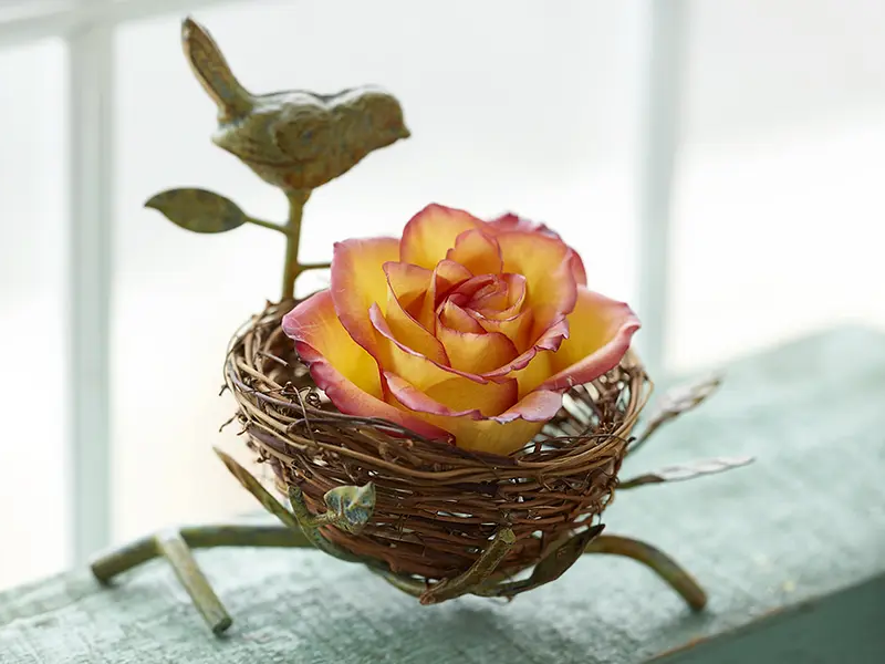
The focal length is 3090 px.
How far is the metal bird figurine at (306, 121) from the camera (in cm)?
76.3
